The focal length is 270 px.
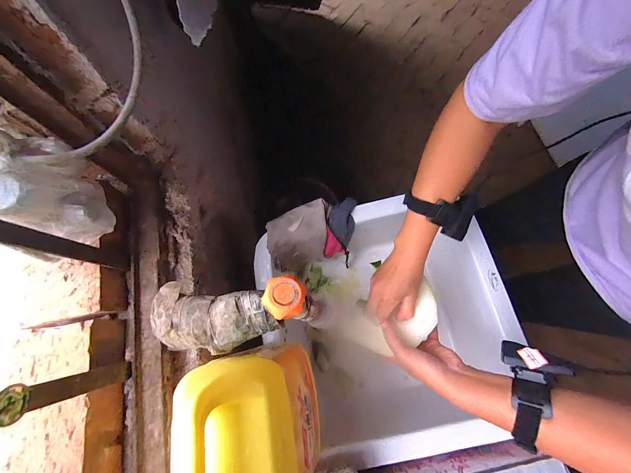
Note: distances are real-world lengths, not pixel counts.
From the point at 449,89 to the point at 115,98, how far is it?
64.99 inches

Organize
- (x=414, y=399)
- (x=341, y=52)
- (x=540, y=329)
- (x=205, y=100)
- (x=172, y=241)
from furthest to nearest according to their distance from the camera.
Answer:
(x=341, y=52), (x=205, y=100), (x=540, y=329), (x=414, y=399), (x=172, y=241)

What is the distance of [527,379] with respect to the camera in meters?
0.328

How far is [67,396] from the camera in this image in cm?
26.1

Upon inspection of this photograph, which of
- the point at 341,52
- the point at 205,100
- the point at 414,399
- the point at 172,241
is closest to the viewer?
the point at 172,241

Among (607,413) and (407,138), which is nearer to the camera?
(607,413)

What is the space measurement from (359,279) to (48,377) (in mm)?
574

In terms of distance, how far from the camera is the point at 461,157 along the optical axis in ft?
1.114

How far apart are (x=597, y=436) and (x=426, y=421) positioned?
306mm

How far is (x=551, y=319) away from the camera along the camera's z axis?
616mm

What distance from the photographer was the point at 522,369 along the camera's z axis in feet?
1.098

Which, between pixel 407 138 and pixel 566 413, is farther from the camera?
pixel 407 138

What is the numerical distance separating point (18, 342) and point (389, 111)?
1642mm

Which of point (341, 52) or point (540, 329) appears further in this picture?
point (341, 52)

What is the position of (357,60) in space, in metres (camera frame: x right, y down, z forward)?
(0.240, -1.012, 1.536)

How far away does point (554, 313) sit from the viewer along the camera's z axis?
0.616 m

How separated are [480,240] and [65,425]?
0.671m

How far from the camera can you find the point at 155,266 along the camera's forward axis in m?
0.389

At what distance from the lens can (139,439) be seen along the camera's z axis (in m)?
0.326

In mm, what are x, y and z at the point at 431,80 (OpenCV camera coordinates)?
(645, -867, 1486)

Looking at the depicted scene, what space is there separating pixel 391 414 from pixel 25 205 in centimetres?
64.2

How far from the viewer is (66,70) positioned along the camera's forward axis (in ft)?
0.895

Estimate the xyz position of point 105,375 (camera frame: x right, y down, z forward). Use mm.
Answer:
(-235, 156, 299)
